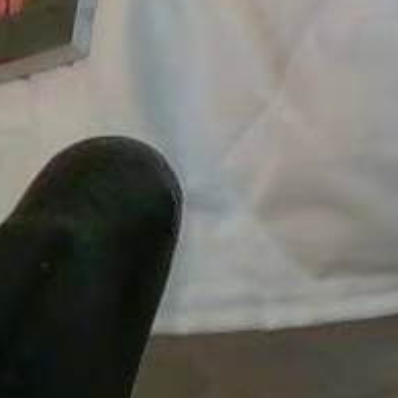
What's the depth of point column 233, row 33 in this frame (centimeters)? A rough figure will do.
33cm
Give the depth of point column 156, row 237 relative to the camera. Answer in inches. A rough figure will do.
4in
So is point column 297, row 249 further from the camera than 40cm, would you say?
no
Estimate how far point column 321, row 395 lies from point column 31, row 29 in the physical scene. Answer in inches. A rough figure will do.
9in
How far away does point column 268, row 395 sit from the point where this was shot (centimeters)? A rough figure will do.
44cm
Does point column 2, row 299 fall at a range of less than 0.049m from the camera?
no
